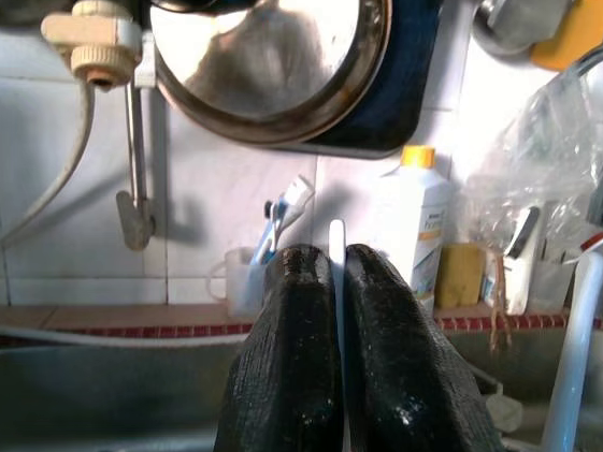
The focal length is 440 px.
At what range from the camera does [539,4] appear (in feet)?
1.65

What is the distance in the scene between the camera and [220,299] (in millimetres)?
581

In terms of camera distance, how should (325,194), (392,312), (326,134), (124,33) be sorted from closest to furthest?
(392,312) → (124,33) → (326,134) → (325,194)

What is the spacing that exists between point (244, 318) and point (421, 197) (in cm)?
26.0

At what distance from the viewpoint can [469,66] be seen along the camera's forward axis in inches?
22.86

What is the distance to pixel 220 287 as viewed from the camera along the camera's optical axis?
1.893 feet

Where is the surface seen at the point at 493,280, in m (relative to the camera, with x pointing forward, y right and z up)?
(0.623, 0.276, -0.079)

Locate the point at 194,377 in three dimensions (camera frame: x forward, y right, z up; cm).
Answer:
(51.2, -12.8, -18.0)

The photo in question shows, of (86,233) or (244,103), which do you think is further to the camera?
(86,233)

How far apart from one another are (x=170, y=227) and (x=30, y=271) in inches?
6.93

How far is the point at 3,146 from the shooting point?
48.8 centimetres

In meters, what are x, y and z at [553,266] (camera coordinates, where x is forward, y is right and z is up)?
(0.616, 0.358, -0.058)

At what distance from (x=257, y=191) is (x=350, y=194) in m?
0.13

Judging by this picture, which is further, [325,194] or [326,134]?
[325,194]

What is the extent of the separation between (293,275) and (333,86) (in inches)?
16.43

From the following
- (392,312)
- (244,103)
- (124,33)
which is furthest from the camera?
(244,103)

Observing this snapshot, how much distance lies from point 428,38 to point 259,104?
217mm

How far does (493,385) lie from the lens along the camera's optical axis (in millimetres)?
606

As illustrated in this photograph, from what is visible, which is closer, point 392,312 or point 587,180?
point 392,312

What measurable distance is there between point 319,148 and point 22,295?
0.42 m

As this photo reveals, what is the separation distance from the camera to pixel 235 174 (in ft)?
1.81

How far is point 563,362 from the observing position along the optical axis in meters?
0.09

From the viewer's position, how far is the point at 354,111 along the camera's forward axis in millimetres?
508
